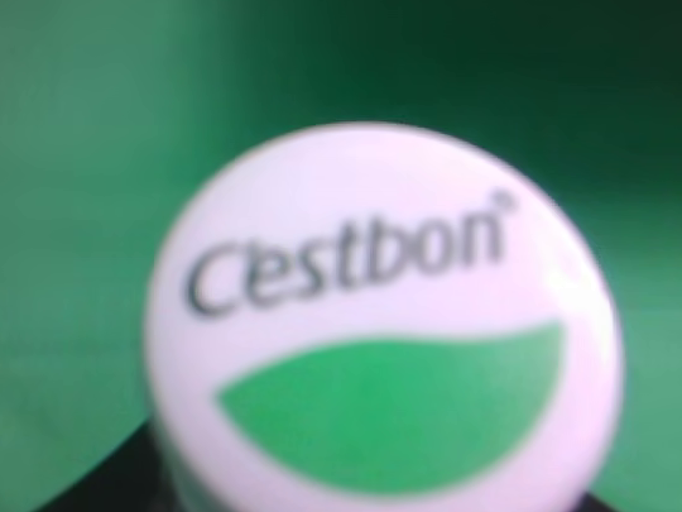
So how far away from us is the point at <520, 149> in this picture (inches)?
13.1 inches
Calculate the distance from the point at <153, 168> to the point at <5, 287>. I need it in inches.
3.6 inches
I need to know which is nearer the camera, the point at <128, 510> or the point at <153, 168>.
The point at <128, 510>
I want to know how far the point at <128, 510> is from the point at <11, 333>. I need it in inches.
9.8 inches
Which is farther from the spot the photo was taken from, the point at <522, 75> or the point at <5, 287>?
The point at <522, 75>
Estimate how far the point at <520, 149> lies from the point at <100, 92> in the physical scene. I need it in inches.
8.9 inches
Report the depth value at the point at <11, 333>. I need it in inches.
11.2 inches
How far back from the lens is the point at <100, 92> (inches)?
13.0 inches
